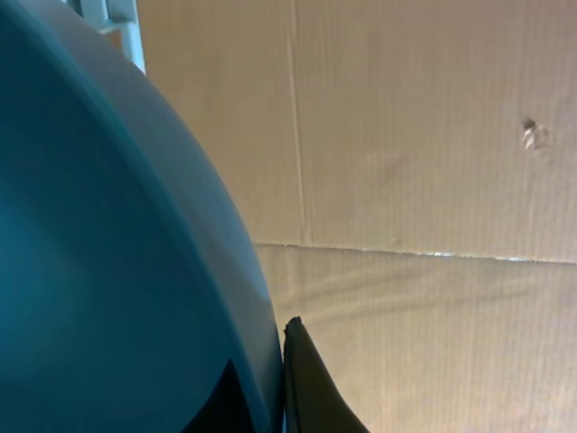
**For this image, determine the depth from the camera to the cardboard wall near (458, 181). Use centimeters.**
35.3 centimeters

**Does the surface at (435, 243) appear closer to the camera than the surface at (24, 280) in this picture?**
no

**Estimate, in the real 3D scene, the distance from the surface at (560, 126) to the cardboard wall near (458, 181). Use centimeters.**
8.2 centimeters

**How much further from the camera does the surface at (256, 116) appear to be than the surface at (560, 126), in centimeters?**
7.8 centimeters

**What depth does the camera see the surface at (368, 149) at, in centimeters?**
36.9 centimeters

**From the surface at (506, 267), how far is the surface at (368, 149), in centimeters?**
16.4 centimeters

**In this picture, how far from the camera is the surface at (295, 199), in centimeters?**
40.9 centimeters

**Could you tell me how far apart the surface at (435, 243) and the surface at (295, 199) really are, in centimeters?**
14.3 centimeters

